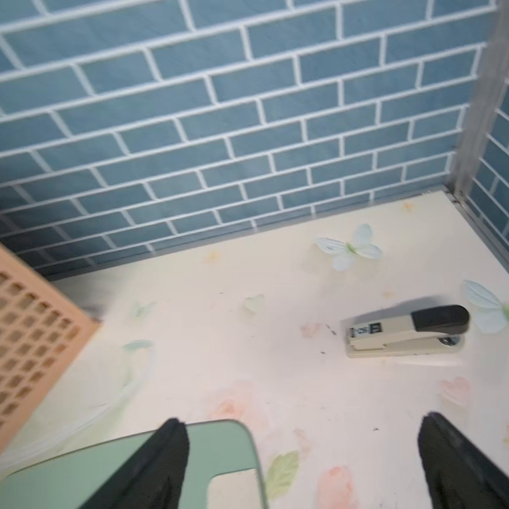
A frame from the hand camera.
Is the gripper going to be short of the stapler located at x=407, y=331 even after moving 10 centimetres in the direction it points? yes
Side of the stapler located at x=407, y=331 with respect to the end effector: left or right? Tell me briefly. Hmm, right.
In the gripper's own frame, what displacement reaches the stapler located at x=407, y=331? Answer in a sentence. It's 13.6 centimetres right, 14.5 centimetres down and 21.8 centimetres forward.
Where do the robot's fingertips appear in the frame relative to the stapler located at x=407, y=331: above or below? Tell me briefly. In the frame, the robot's fingertips are below the stapler located at x=407, y=331.
